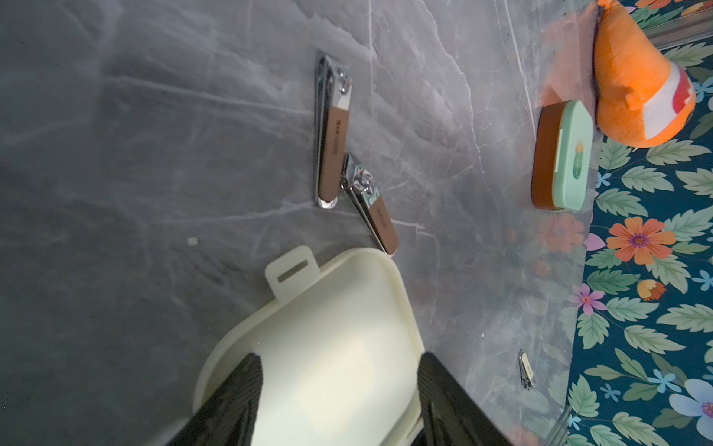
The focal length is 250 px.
Operator: Measure the sideways offset of the cream lid at (327, 327) from the jaws. (Unit: centimetres)
Robot: left: 0.8cm
Operator: how far forward along the tool axis is the cream lid at (327, 327) relative to the finger tips
(Unit: centimetres)
Robot: 2.6cm
